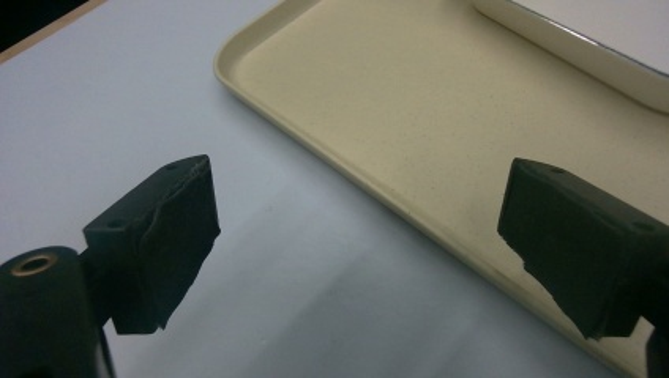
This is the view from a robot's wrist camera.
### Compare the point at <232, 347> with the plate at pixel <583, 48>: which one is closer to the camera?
the point at <232, 347>

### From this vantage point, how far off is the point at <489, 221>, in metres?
0.136 m

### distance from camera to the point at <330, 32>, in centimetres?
21.5 cm

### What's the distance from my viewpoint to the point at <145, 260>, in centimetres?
6.9 cm

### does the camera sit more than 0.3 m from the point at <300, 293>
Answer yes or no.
no

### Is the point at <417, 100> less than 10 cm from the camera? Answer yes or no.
no

